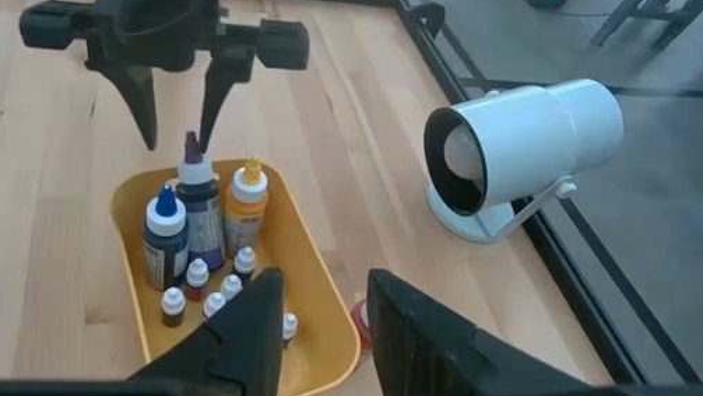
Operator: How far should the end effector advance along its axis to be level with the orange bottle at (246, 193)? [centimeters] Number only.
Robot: 25.1
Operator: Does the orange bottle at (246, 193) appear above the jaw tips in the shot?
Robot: yes
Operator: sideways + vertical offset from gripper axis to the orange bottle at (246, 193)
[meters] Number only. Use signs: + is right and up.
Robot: -0.043, -0.054
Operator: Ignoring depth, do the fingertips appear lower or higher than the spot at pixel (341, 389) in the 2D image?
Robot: higher
